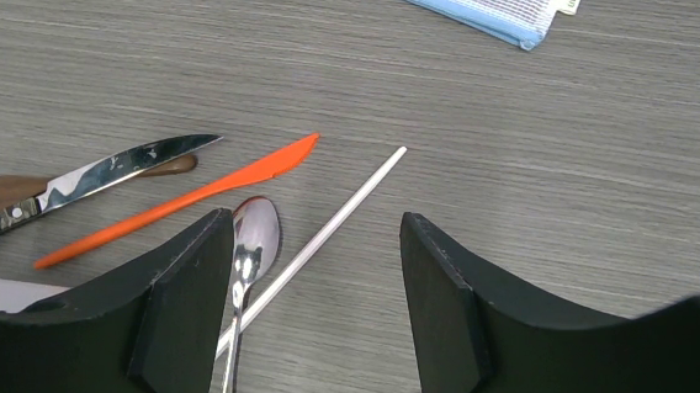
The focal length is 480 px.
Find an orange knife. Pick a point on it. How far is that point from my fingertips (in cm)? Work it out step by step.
Where the fingertips would meet: pixel (314, 225), depth ≈ 14.9 cm
Orange knife: pixel (174, 198), depth ≈ 29.2 cm
Forward = object depth − fingertip depth = 29.2 − 14.9 = 14.3 cm
Right of the fingertips ≈ -8.8 cm
Down from the fingertips ≈ 0.1 cm
Total distance = √(forward² + right² + down²) = √(14.3² + (-8.8)² + 0.1²) = 16.8 cm
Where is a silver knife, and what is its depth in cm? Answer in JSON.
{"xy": [112, 168], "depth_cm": 29.0}
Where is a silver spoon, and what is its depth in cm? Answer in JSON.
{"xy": [250, 242], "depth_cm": 28.4}
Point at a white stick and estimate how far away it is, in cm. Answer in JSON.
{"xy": [328, 223], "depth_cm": 28.2}
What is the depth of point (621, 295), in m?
0.26
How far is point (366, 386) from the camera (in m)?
0.26
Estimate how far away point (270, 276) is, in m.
0.28
